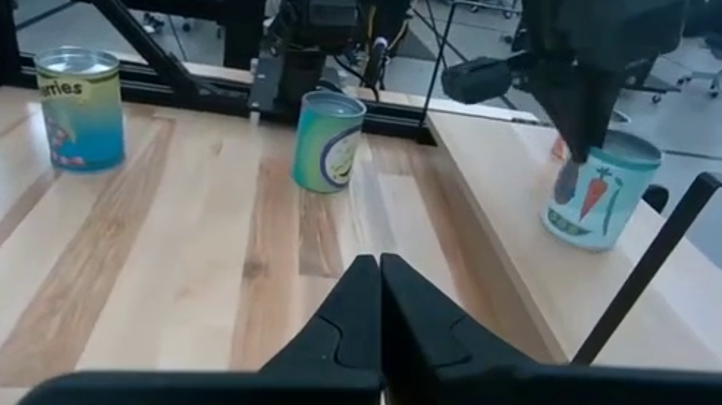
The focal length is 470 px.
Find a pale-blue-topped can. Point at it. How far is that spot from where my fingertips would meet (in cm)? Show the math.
Where the fingertips would meet: at (374, 276), depth ≈ 10.9 cm
Pale-blue-topped can: at (602, 185), depth ≈ 36.4 cm
Ahead = object depth − fingertip depth = 36.4 − 10.9 = 25.5 cm
Right of the fingertips ≈ 20.2 cm
Down from the fingertips ≈ -2.7 cm
Total distance = √(ahead² + right² + down²) = √(25.5² + 20.2² + (-2.7)²) = 32.6 cm
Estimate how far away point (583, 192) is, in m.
0.375
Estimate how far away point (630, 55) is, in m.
0.287
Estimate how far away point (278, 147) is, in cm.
56.3
